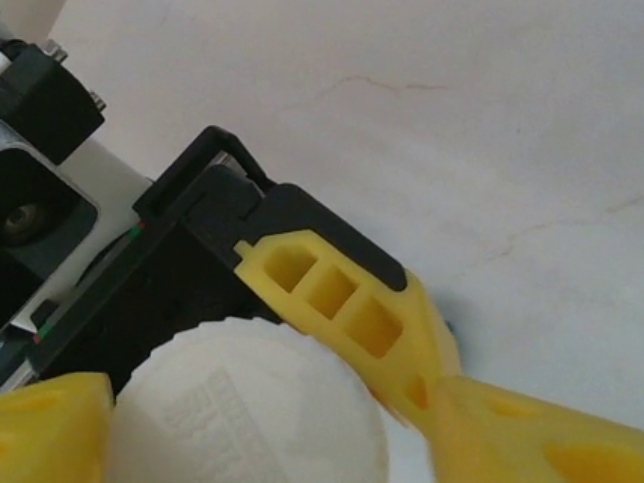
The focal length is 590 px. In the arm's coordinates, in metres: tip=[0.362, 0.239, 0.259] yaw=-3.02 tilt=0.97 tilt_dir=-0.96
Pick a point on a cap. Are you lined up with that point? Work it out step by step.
Cap: at (242, 447)
Where the gripper would land if lowered vertically: (271, 402)
Offset right in the image ≈ 0.004 m
Offset up in the image ≈ -0.006 m
Image right, in the arm's axes = (cos(yaw), sin(yaw)) = (cos(-3.02), sin(-3.02)) = (-0.993, -0.121)
Image up, in the arm's axes = (-sin(yaw), cos(yaw)) = (0.121, -0.993)
Move = offset right × image right + offset up × image up = 0.004 × (-0.993, -0.121) + (-0.006) × (0.121, -0.993) = (-0.005, 0.005) m
New position = tip + move = (0.362, 0.239) + (-0.005, 0.005) = (0.357, 0.244) m
Length of the move = √((-0.005)² + 0.005²) = 0.007 m
Lined up (within 0.02 m)? 0.007 < 0.02, so yes
